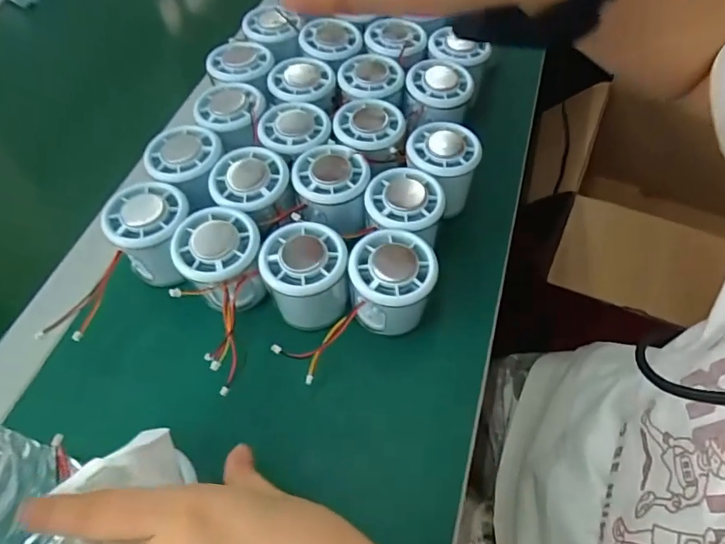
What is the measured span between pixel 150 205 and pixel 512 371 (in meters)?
0.36

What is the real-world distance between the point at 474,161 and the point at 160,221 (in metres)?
0.23

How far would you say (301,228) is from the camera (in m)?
0.34

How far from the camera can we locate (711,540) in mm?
237

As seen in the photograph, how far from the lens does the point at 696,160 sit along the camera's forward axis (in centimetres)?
65.4

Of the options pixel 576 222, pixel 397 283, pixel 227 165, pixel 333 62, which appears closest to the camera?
pixel 397 283

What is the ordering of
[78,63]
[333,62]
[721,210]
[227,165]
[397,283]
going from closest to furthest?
[397,283] < [227,165] < [333,62] < [721,210] < [78,63]

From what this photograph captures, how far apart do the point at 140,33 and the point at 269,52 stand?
103.6 cm

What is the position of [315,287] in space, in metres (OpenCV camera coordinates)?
(-0.029, 0.010, 0.318)

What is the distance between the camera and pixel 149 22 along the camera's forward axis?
1.29 m

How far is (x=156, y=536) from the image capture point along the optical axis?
0.639 ft

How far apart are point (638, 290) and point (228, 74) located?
1.445 feet

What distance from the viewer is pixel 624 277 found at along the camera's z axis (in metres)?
0.49

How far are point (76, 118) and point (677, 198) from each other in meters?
1.37

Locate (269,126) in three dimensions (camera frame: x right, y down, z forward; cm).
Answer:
(-7.3, -11.7, 40.4)

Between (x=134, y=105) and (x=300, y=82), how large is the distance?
113.1 centimetres

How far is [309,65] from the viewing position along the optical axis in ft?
1.43

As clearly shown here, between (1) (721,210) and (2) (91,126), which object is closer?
(1) (721,210)

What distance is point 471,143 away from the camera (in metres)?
0.38

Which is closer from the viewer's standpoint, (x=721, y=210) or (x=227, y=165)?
(x=227, y=165)

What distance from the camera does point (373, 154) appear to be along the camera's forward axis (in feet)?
1.27

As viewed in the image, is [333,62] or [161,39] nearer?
[333,62]

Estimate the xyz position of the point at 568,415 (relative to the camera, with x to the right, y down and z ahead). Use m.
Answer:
(0.176, 0.123, 0.412)
